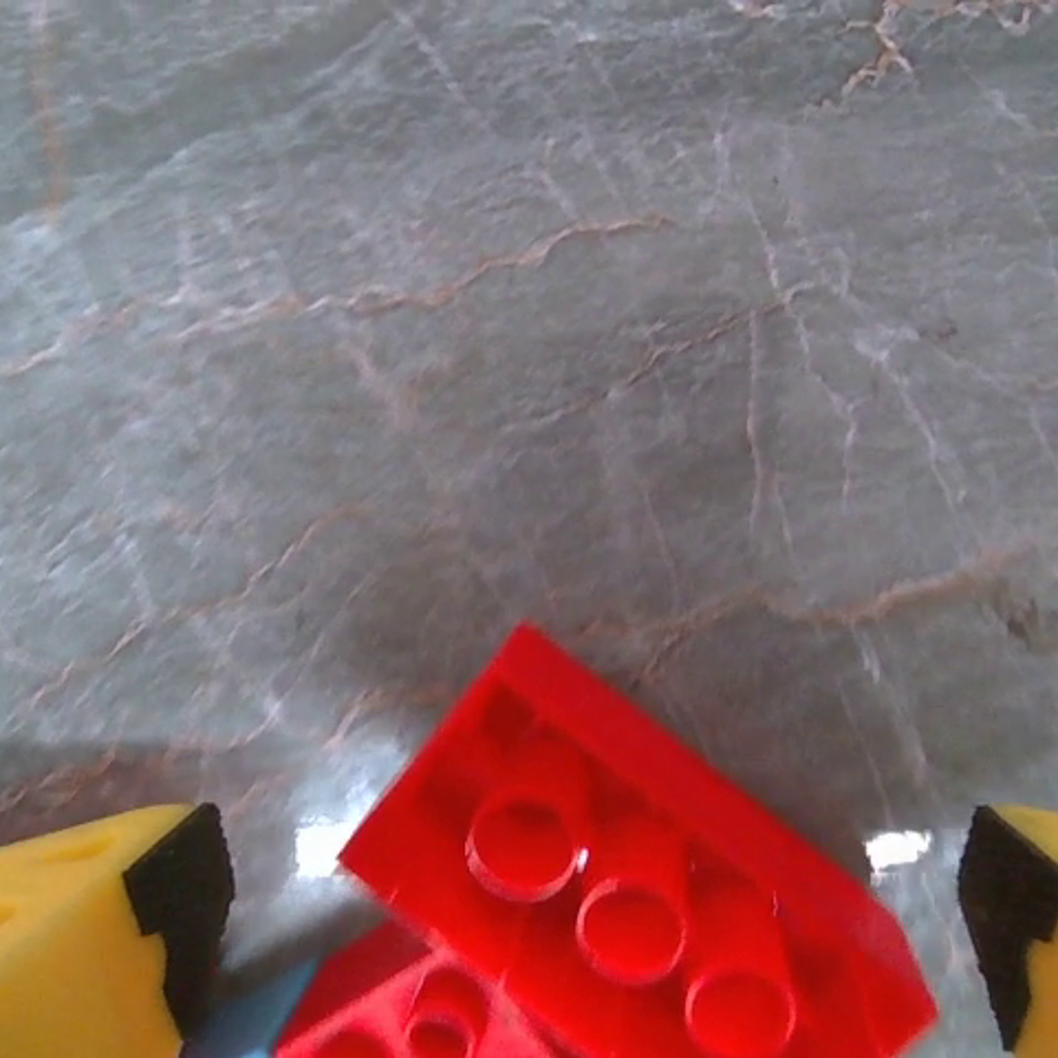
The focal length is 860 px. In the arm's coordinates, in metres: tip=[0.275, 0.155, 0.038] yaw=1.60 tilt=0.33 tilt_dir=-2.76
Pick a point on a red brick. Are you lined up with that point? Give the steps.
Red brick: pixel (627, 871)
Going straight down, the gripper lands at: (599, 825)
Gap right in the image ≈ 0.003 m
Gap up in the image ≈ -0.005 m
Image right, in the arm's axes = (cos(yaw), sin(yaw)) = (cos(1.60), sin(1.60)) = (-0.029, 1.000)
Image up, in the arm's axes = (-sin(yaw), cos(yaw)) = (-1.000, -0.029)
Move = gap right × image right + gap up × image up = 0.003 × (-0.029, 1.000) + (-0.005) × (-1.000, -0.029) = (0.005, 0.003) m
Target = tip + move = (0.275, 0.155) + (0.005, 0.003) = (0.280, 0.158) m
Length of the move = √(0.005² + 0.003²) = 0.006 m
Lined up (within 0.02 m)? 0.006 < 0.02, so yes
